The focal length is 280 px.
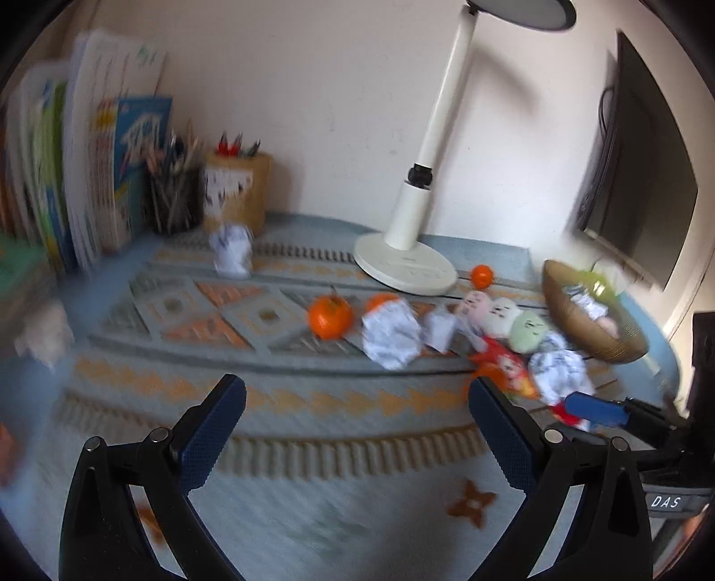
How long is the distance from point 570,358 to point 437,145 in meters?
0.31

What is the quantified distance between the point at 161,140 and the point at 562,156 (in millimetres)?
748

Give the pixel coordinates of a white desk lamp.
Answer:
[404,263]

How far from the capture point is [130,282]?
234 mm

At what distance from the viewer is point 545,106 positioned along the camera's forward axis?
0.34 meters

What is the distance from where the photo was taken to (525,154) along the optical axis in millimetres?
402

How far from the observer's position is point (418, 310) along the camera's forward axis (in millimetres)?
317

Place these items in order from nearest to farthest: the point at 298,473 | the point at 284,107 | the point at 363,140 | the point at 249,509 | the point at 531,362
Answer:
the point at 249,509
the point at 298,473
the point at 531,362
the point at 284,107
the point at 363,140

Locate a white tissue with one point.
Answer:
(42, 330)

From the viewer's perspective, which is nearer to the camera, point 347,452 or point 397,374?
point 347,452

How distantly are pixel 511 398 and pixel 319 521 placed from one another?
0.694 ft

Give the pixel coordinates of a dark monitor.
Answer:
[643, 178]

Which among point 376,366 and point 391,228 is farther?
point 391,228

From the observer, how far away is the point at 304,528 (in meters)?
0.11

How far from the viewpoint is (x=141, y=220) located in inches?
11.98

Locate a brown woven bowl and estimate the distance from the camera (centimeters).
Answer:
(581,313), 28.4 centimeters

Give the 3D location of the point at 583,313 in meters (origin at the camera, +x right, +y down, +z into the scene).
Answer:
(0.314, 0.021, 0.280)

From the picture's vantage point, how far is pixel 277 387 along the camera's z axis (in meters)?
0.19

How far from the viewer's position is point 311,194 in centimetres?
42.1

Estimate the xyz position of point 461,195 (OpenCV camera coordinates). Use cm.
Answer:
(19.5, -18.8, 45.1)

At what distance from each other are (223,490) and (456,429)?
0.17 m
